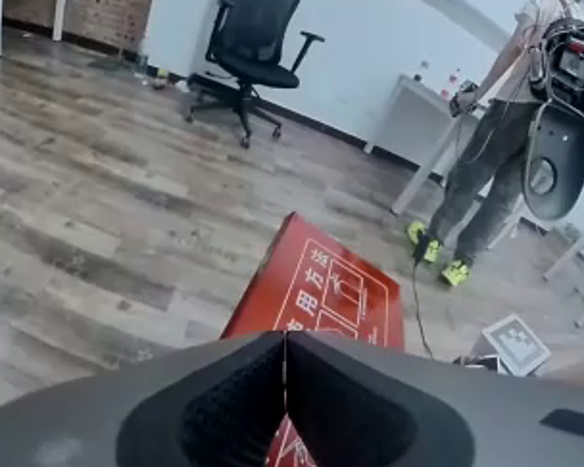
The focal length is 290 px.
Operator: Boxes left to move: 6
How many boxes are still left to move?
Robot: 6 boxes
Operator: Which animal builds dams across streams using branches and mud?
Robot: Beavers build dams from branches and mud.
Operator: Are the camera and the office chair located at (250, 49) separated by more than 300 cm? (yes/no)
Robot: no
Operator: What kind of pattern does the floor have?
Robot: Wood grain planks
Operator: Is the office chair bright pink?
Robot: No, it's black.
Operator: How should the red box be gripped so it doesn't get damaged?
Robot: Firmly by its sides, without crushing it
